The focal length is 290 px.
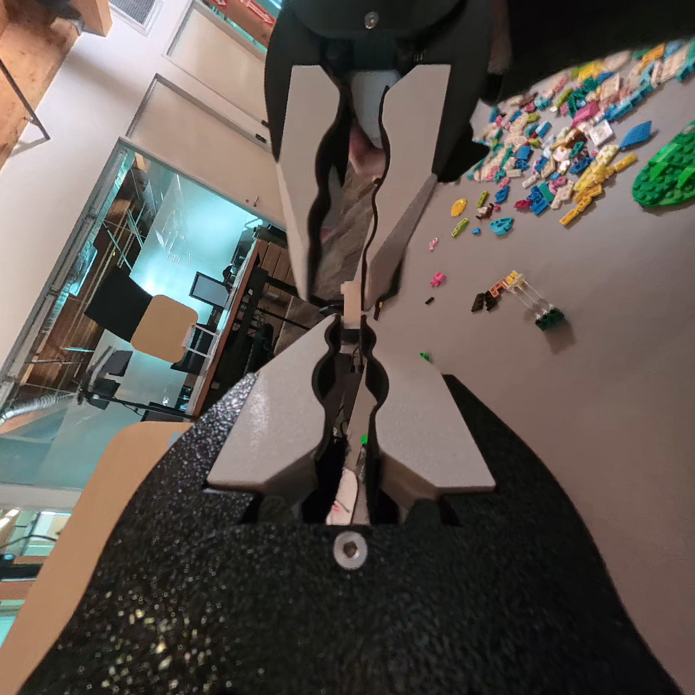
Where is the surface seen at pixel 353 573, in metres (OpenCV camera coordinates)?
(0.001, 0.037, 0.047)

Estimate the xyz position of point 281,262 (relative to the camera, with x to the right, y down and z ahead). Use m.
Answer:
(-0.950, -1.209, 4.172)

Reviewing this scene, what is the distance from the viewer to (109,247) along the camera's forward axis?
339.1cm

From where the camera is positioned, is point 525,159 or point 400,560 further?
point 525,159

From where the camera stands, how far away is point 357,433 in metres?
0.544

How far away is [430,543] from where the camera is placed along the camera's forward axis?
0.051m

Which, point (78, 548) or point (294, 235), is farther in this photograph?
point (78, 548)

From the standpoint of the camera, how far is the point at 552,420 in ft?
0.918

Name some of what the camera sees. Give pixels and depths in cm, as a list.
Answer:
- grey table (564, 432): 26.9 cm
- green baseplate (669, 173): 25.8 cm

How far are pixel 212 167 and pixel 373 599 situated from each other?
472.4 cm

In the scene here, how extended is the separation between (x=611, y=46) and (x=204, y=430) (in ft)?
1.009

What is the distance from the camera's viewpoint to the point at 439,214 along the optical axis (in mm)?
556

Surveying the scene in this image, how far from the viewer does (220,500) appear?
0.199 ft

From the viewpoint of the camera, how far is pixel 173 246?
11.623 ft

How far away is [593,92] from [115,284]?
169.3 centimetres

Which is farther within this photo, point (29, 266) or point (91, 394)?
point (29, 266)

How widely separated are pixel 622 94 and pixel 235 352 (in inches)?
68.52

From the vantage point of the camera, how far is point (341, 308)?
58.9 cm
